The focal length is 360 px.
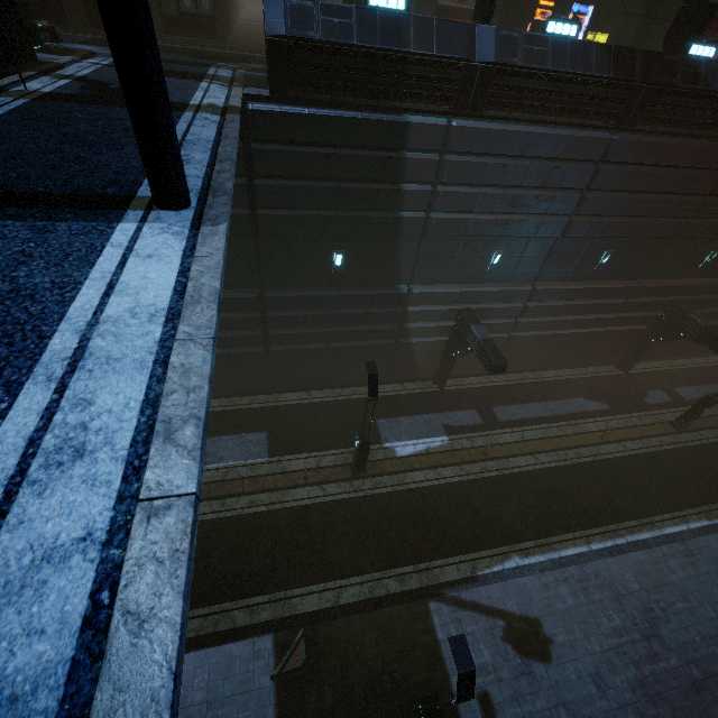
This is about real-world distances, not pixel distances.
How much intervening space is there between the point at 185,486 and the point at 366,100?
12.3m

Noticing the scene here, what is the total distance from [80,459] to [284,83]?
11204 mm

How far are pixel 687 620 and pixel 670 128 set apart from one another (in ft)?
57.2

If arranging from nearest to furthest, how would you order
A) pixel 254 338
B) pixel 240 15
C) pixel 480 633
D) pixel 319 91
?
1. pixel 319 91
2. pixel 480 633
3. pixel 254 338
4. pixel 240 15

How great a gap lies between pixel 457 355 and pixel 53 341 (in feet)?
52.6

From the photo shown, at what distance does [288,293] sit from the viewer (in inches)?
547

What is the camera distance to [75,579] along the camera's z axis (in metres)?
1.62

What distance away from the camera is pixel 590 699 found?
1080cm

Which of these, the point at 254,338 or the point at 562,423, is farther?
the point at 562,423

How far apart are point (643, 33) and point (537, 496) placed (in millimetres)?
19087

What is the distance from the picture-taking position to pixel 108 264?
3.34 metres

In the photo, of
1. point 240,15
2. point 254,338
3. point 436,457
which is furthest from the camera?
point 240,15

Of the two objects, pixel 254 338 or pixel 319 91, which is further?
pixel 254 338

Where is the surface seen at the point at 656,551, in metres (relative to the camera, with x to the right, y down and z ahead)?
(11.80, 7.62, 14.23)

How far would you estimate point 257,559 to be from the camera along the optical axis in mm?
12523

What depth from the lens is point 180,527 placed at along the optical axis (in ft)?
5.82

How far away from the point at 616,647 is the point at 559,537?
11.3 ft

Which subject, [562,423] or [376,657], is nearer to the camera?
[376,657]

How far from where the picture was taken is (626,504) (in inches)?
613

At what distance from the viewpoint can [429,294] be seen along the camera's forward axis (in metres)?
15.3

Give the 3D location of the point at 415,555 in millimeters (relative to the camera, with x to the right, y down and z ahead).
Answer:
(2076, 7215, 13156)

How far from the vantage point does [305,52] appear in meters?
9.48

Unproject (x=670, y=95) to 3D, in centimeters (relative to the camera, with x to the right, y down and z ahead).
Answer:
(1065, -900, 1228)
